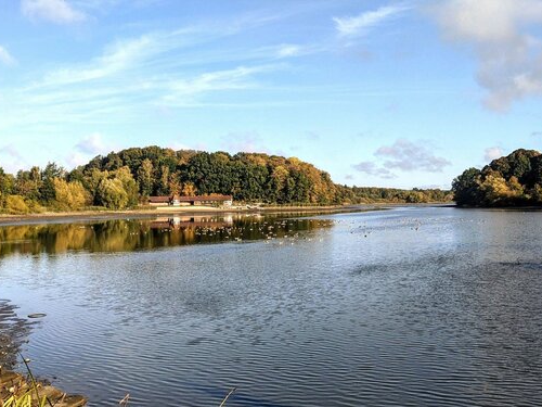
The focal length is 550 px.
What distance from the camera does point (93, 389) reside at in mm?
11897

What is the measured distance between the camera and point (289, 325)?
1743 centimetres

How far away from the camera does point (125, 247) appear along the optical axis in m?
46.5

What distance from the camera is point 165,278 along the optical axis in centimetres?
2841

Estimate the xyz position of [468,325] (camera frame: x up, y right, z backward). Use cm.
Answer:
(-373, 608, -1694)

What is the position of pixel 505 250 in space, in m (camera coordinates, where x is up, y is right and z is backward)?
(-3.30, 16.62, -39.03)

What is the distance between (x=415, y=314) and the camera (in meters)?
18.5

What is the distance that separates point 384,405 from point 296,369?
2.78 metres

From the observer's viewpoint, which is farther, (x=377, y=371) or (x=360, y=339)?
(x=360, y=339)

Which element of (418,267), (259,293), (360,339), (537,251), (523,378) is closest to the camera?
(523,378)

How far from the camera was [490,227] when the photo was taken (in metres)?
65.8

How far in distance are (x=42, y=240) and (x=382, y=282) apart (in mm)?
40119

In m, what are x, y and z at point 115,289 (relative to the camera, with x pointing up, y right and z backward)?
(-3.88, -7.05, -25.15)

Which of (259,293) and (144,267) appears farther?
(144,267)

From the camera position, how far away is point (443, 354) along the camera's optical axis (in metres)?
13.9

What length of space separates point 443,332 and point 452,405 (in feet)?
18.4

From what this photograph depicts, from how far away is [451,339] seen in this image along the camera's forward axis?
50.4ft

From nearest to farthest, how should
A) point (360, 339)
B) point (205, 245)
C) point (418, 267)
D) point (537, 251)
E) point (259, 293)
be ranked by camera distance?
point (360, 339) < point (259, 293) < point (418, 267) < point (537, 251) < point (205, 245)

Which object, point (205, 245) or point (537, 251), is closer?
point (537, 251)

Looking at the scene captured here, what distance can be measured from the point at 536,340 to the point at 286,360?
6.91 meters

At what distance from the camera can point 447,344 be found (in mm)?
14790

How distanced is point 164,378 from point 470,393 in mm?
6646

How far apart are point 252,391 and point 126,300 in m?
12.0
